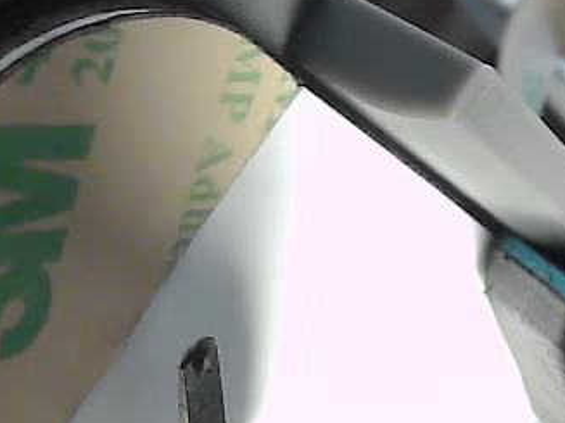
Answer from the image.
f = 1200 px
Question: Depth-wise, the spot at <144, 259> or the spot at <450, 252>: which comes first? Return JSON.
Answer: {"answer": "spot at <144, 259>"}

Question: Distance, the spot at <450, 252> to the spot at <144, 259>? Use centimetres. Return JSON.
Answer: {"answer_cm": 4.8}

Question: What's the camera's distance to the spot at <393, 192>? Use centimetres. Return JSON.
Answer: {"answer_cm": 13.2}

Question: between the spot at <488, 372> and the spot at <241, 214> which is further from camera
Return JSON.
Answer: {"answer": "spot at <488, 372>"}

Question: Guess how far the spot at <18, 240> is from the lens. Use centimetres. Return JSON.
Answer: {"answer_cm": 9.9}

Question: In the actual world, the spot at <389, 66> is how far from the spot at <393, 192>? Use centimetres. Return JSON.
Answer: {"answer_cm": 2.4}

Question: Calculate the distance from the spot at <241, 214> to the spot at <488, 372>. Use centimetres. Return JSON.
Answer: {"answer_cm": 6.2}

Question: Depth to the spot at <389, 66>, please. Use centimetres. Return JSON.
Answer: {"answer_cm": 11.1}

